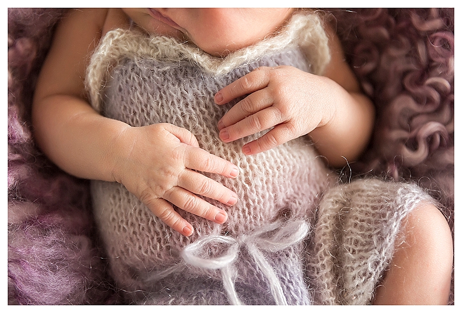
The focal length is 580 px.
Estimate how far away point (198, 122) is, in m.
0.300
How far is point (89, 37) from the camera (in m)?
0.320
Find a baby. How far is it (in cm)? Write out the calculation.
Pixel: (216, 150)
Edges: (48, 53), (446, 289)
Apparent span = sqrt((446 - 48)^2 + (289 - 53)^2) = 463 px
True span: about 23.8 cm
Depth = focal length * true span / apparent span = 580 * 23.8 / 463 = 29.8 cm
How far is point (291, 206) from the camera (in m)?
0.304
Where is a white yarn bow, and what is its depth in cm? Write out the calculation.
Pixel: (254, 250)
Edges: (186, 263), (307, 232)
Apparent span = sqrt((307 - 186)^2 + (263 - 232)^2) = 125 px
True span: about 6.2 cm
Depth = focal length * true span / apparent span = 580 * 6.2 / 125 = 28.8 cm
